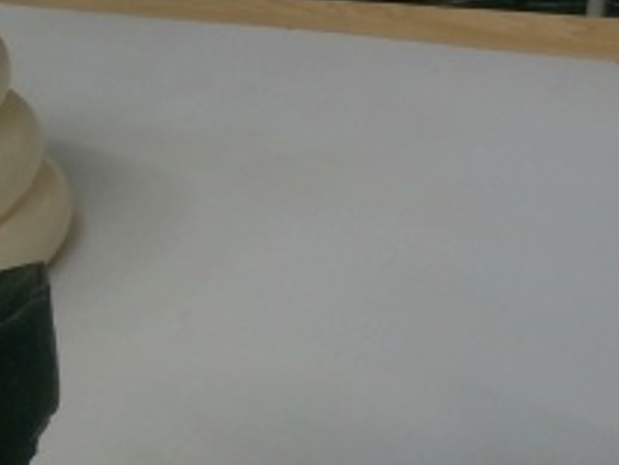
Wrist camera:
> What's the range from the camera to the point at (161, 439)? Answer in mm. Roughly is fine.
199
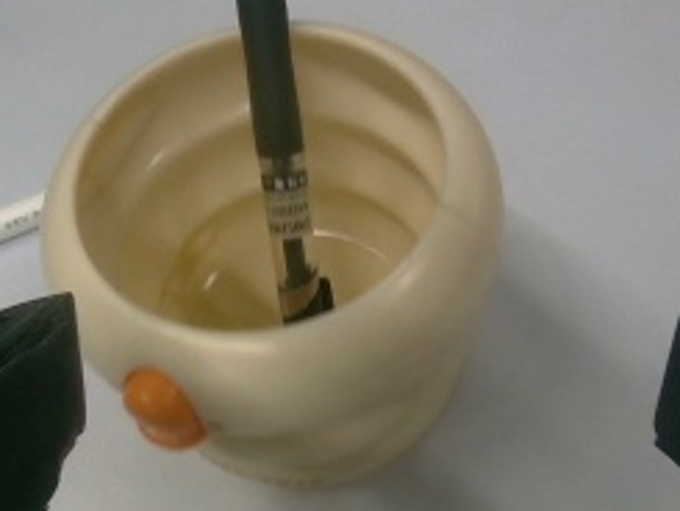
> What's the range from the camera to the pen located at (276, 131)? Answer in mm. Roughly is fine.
141
